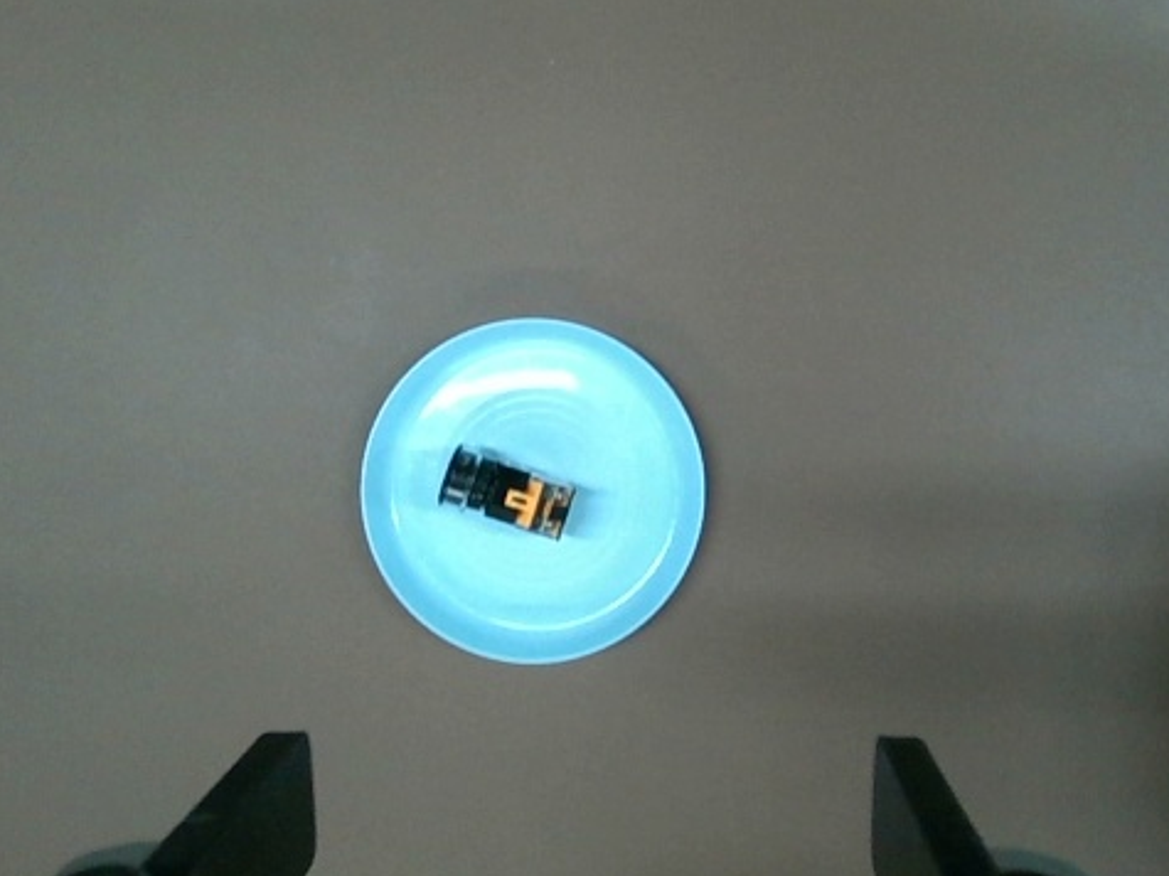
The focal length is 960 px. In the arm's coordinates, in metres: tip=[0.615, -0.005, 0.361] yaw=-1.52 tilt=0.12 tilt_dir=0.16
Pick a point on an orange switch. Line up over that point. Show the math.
Orange switch: at (513, 493)
Spot straight below the gripper: (644, 561)
Error right in the image: about -0.066 m
Error up in the image: about 0.039 m
Image right, in the arm's axes = (cos(yaw), sin(yaw)) = (cos(-1.52), sin(-1.52)) = (0.051, -0.999)
Image up, in the arm's axes = (-sin(yaw), cos(yaw)) = (0.999, 0.051)
Move = error right * image right + error up * image up = -0.066 * (0.051, -0.999) + 0.039 * (0.999, 0.051) = (0.036, 0.068) m
New position = tip + move = (0.615, -0.005) + (0.036, 0.068) = (0.651, 0.063) m
Distance to move = sqrt(0.036^2 + 0.068^2) = 0.077 m
Lined up to begin with (within 0.02 m)? 0.077 >= 0.02, so no
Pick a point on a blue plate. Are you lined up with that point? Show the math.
Blue plate: at (522, 596)
Spot straight below the gripper: (644, 561)
Error right in the image: about -0.068 m
Error up in the image: about -0.019 m
Image right, in the arm's axes = (cos(yaw), sin(yaw)) = (cos(-1.52), sin(-1.52)) = (0.051, -0.999)
Image up, in the arm's axes = (-sin(yaw), cos(yaw)) = (0.999, 0.051)
Move = error right * image right + error up * image up = -0.068 * (0.051, -0.999) + (-0.019) * (0.999, 0.051) = (-0.022, 0.067) m
New position = tip + move = (0.615, -0.005) + (-0.022, 0.067) = (0.593, 0.062) m
Distance to move = sqrt((-0.022)^2 + 0.067^2) = 0.071 m
Lined up (within 0.02 m)? 0.071 >= 0.02, so no
